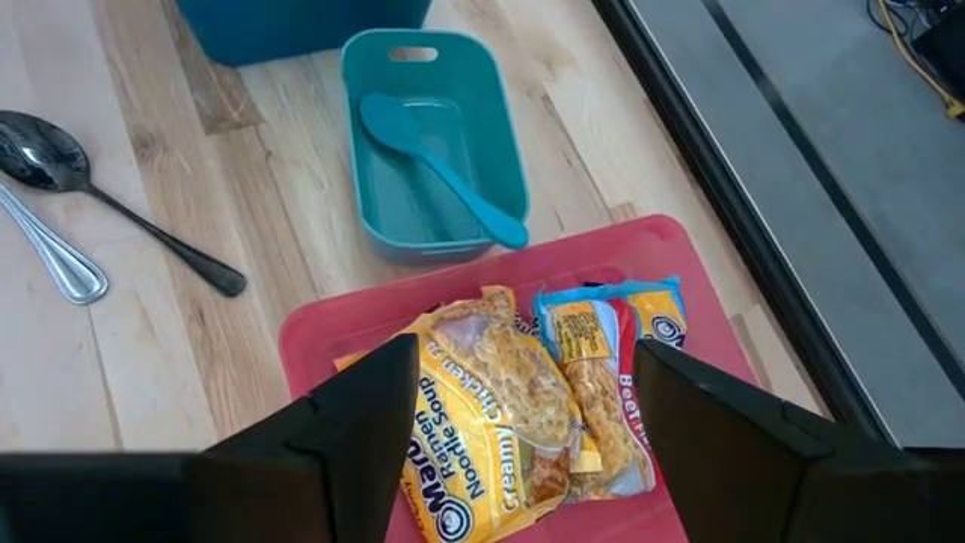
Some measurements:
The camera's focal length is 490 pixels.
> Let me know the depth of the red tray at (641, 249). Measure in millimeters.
Around 340 mm.
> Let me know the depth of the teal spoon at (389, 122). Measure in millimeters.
Around 358 mm.
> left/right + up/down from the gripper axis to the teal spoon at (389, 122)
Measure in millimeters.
The gripper should go 79 mm left and 33 mm up.
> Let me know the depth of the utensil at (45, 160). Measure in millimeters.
Around 283 mm.
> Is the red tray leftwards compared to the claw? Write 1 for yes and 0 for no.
0
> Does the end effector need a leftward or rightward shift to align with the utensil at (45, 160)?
For the utensil at (45, 160), it's left.
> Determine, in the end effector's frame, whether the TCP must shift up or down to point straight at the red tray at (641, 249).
To aim directly at the red tray at (641, 249), the end effector must shift, in its own frame, down.
